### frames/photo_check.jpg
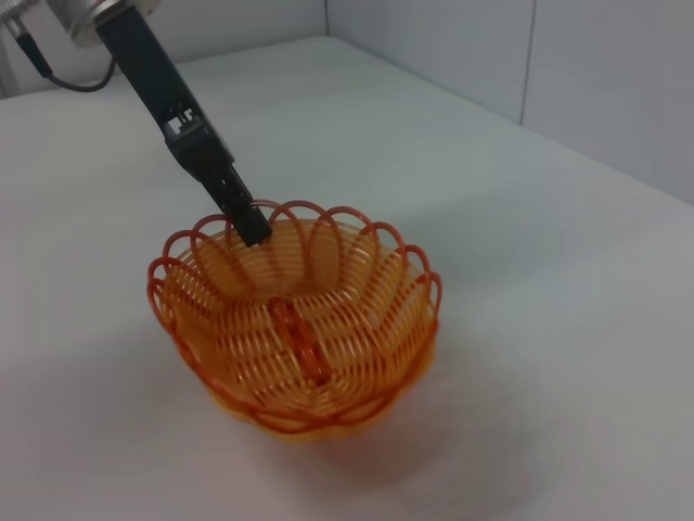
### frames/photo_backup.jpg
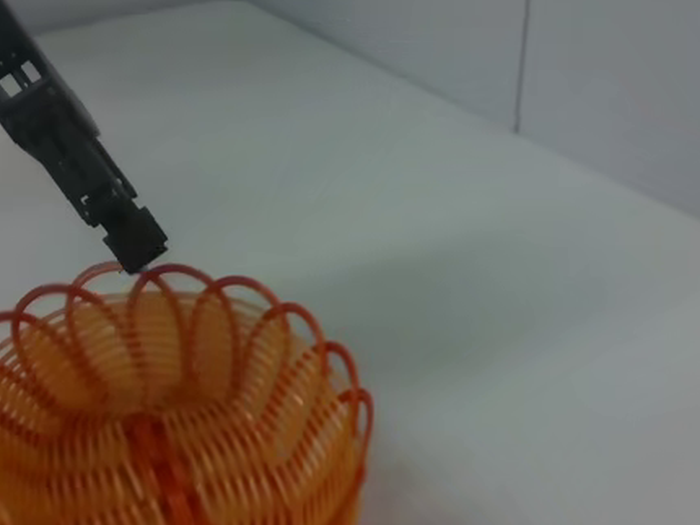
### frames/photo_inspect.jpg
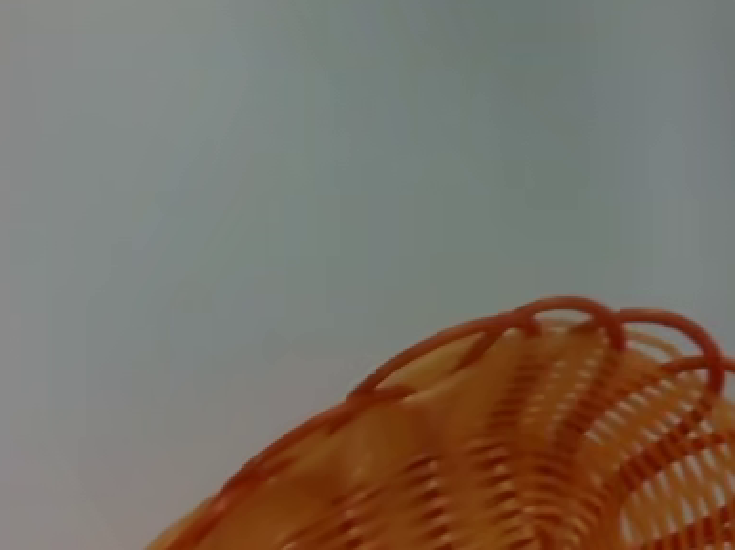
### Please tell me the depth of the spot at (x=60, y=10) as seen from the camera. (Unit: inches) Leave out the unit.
9.7

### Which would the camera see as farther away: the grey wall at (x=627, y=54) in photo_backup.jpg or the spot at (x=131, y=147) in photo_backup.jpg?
spot at (x=131, y=147) in photo_backup.jpg

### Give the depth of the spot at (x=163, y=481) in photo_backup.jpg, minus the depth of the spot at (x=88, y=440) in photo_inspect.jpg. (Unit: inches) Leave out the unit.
3.8

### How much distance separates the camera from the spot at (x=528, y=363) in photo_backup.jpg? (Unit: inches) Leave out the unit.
16.3

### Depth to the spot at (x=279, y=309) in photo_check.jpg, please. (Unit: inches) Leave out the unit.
14.0

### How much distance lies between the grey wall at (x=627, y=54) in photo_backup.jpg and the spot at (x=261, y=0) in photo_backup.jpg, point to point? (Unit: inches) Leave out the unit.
16.8

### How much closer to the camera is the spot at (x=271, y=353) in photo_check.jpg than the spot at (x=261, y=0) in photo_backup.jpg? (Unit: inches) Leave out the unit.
21.5

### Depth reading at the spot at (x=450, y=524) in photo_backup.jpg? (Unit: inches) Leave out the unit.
13.3

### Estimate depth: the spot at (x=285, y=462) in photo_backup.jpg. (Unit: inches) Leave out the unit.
13.3

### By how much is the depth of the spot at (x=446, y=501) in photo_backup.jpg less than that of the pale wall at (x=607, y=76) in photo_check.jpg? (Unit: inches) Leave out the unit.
6.4

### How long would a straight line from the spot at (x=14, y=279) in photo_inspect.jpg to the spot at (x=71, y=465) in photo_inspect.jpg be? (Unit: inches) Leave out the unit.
1.5

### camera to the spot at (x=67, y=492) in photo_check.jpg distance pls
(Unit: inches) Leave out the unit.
11.2

